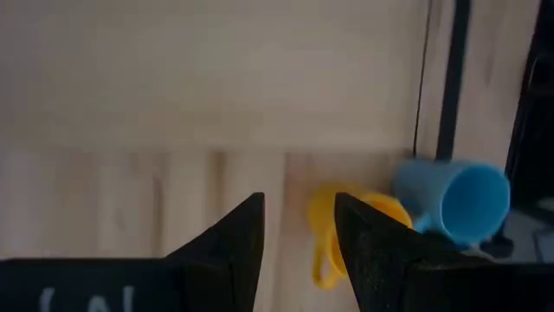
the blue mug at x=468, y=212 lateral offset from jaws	21.6 centimeters right
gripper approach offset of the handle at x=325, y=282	12.6 centimeters
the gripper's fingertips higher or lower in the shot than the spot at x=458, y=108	lower
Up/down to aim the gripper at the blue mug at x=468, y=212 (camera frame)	down
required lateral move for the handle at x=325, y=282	right
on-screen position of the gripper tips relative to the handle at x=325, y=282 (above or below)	above
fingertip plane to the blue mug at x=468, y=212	19.4 centimeters
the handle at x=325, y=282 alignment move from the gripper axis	3.7 centimeters right; 15.9 centimeters down
